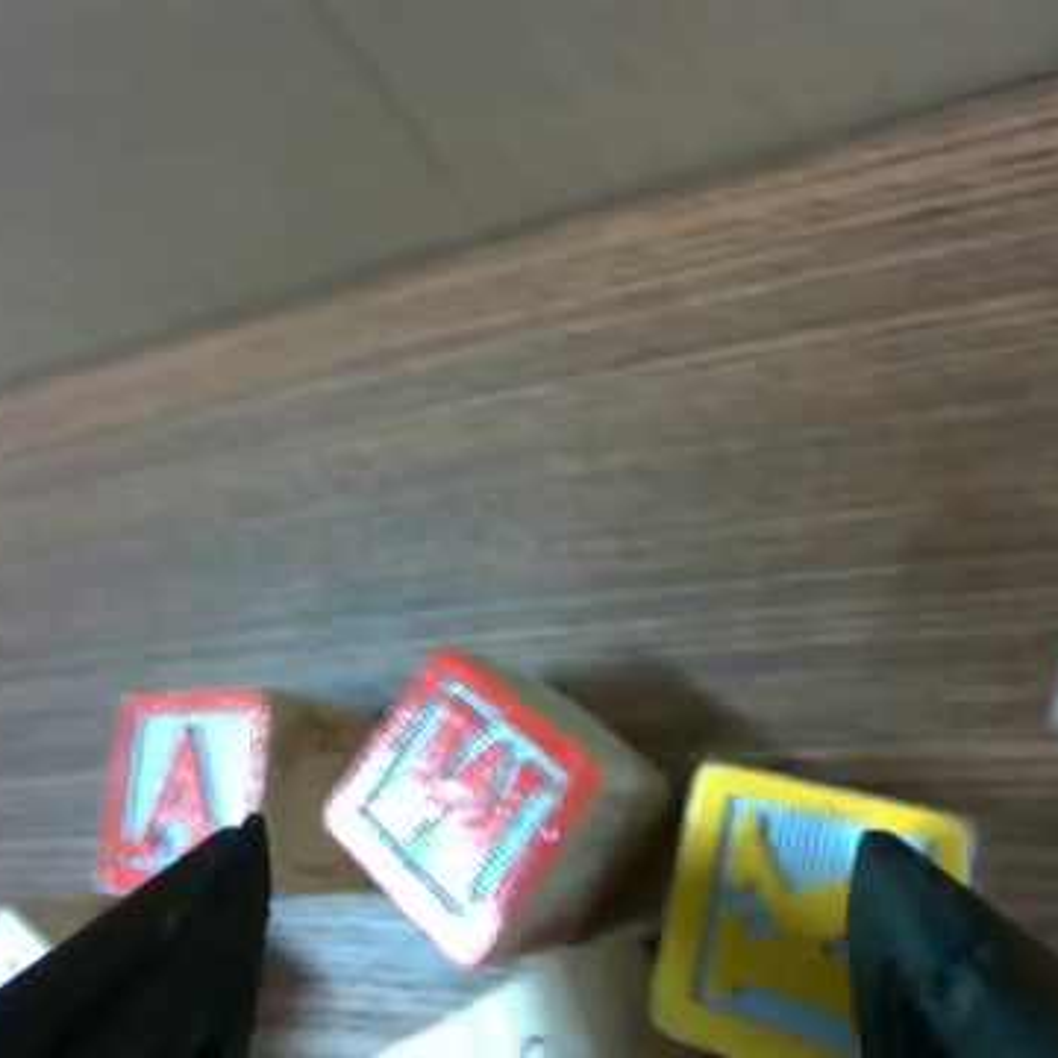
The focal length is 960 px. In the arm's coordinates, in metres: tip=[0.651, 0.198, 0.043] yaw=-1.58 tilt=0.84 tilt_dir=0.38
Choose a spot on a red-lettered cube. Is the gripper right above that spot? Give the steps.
Red-lettered cube: at (465, 800)
Spot straight below the gripper: (693, 870)
Gap right in the image ≈ -0.023 m
Gap up in the image ≈ 0.009 m
Image right, in the arm's axes = (cos(yaw), sin(yaw)) = (cos(-1.58), sin(-1.58)) = (-0.009, -1.000)
Image up, in the arm's axes = (-sin(yaw), cos(yaw)) = (1.000, -0.009)
Move = gap right × image right + gap up × image up = -0.023 × (-0.009, -1.000) + 0.009 × (1.000, -0.009) = (0.009, 0.023) m
Goal = tip + move = (0.651, 0.198) + (0.009, 0.023) = (0.660, 0.221) m
Length of the move = √(0.009² + 0.023²) = 0.025 m
Lined up (within 0.02 m)? 0.025 ≥ 0.02, so no
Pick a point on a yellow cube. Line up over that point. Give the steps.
Yellow cube: at (789, 900)
Spot straight below the gripper: (693, 870)
Gap right in the image ≈ 0.019 m
Gap up in the image ≈ -0.003 m
Image right, in the arm's axes = (cos(yaw), sin(yaw)) = (cos(-1.58), sin(-1.58)) = (-0.009, -1.000)
Image up, in the arm's axes = (-sin(yaw), cos(yaw)) = (1.000, -0.009)
Move = gap right × image right + gap up × image up = 0.019 × (-0.009, -1.000) + (-0.003) × (1.000, -0.009) = (-0.003, -0.019) m
Goal = tip + move = (0.651, 0.198) + (-0.003, -0.019) = (0.648, 0.179) m
Length of the move = √((-0.003)² + (-0.019)²) = 0.019 m
Lined up already (within 0.02 m)? 0.019 < 0.02, so yes
